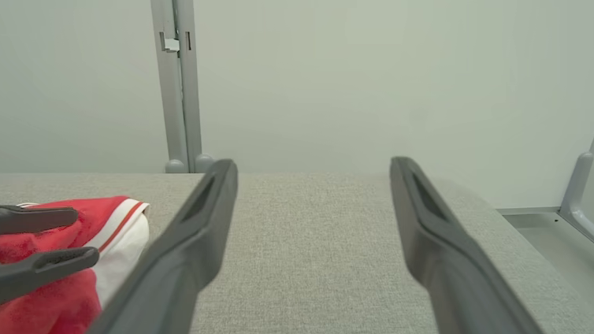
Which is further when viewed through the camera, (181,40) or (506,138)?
(506,138)

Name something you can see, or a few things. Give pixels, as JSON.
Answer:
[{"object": "jersey", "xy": [31, 321]}]

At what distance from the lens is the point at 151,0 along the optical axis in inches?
26.00

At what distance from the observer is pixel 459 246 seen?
0.076 m

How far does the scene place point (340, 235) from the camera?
15.13 inches

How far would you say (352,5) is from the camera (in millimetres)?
711

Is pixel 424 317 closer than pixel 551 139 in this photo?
Yes

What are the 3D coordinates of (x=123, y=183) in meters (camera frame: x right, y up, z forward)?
(-0.206, -0.020, 0.463)

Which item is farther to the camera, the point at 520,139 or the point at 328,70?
the point at 520,139

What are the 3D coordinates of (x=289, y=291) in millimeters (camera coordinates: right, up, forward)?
(-5, -98, 314)

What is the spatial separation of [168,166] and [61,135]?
0.210m

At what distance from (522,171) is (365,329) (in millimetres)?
832

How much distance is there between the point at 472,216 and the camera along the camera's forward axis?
17.62 inches

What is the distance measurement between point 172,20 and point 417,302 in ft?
2.022

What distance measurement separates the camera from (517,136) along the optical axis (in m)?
0.894

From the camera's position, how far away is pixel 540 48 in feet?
2.621

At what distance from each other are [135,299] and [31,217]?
0.223m

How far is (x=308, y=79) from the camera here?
76.8 cm
